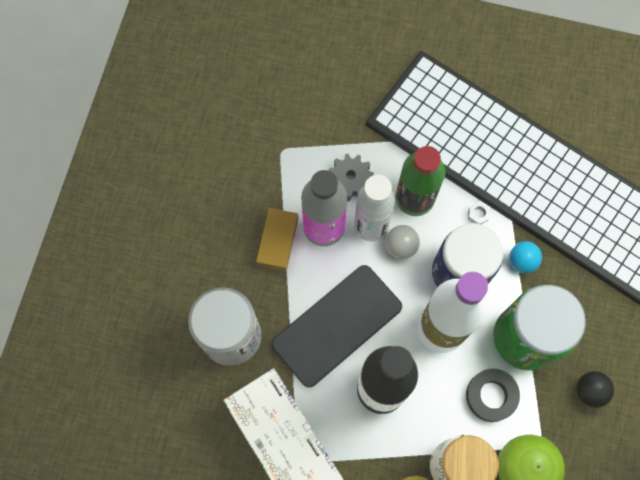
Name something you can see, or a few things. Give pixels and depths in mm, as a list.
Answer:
- bottle (420, 181): 993 mm

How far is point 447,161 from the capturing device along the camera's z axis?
110.0cm

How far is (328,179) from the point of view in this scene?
937 mm

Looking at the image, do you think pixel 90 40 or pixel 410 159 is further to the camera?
pixel 90 40

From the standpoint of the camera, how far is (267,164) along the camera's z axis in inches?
44.04

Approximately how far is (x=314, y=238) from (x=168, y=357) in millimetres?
231

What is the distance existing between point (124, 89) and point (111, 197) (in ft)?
0.505

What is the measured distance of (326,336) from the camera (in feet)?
3.426

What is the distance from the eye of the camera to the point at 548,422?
1.024 meters

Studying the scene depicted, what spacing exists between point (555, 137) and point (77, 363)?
67.1 cm

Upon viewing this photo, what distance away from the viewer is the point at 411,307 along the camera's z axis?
1.062 m

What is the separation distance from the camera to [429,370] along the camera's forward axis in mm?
1040

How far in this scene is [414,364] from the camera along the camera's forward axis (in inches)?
35.26

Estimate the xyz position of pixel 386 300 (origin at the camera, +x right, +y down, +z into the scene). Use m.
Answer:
(0.082, 0.075, 1.056)

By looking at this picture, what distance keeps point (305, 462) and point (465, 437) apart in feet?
0.586

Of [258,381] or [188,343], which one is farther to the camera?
[188,343]

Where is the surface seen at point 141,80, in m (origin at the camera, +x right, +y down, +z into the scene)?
(-0.241, -0.215, 1.153)

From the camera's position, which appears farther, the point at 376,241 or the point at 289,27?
the point at 289,27
